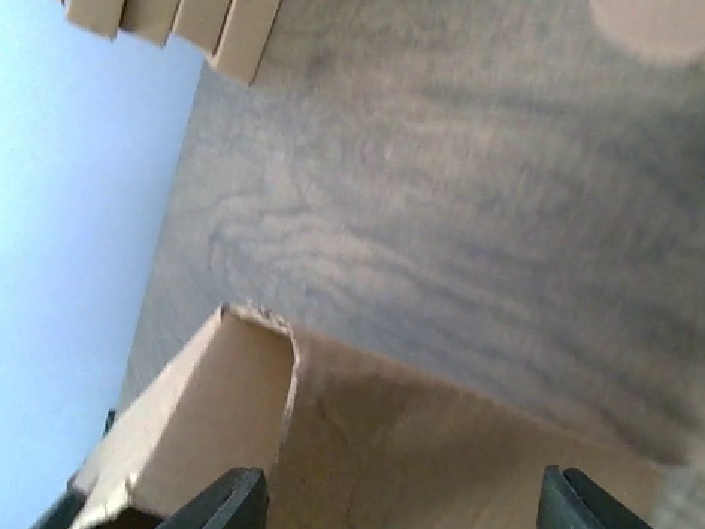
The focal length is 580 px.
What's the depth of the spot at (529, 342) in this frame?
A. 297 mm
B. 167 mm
B
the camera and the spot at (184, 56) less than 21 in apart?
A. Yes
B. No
B
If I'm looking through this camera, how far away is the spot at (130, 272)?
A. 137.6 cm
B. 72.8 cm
B
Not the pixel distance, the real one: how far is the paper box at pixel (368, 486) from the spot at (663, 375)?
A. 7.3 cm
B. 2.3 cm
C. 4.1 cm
A
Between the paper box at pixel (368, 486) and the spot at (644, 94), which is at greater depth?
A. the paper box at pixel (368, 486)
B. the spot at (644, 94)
B
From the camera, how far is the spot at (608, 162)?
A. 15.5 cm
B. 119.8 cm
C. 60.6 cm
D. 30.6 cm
A
